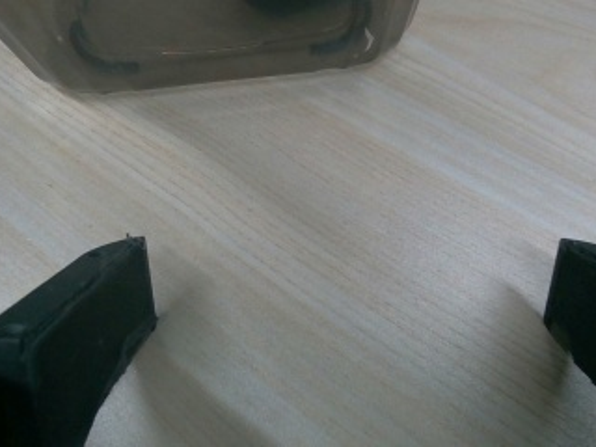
### Tell me how far into the scene the surface at (444, 138) sits, measured from the camera. I need it in millimeters.
121 millimetres.

### Check whether the surface at (412, 69) lies at a greater depth than the surface at (205, 360). Write 1 for yes and 0 for no.
1

### Looking from the camera, how much further away is the surface at (166, 51) than the surface at (207, 395)? I need it in millimeters.
46 millimetres.

### hey which is further back, the surface at (339, 339) or the surface at (34, 392)
The surface at (339, 339).

### I need the actual distance from the surface at (205, 360) to the surface at (34, 392), not the on-screen one. I need it in millimeters.
44 millimetres.

### Not the pixel distance, the real one: how far is the surface at (339, 339) from the surface at (207, 395)? I need it in millimeters.
33 millimetres.

### Compute the norm of the vector from the surface at (444, 138) to the surface at (412, 69). I need it in millimeters.
30 millimetres.

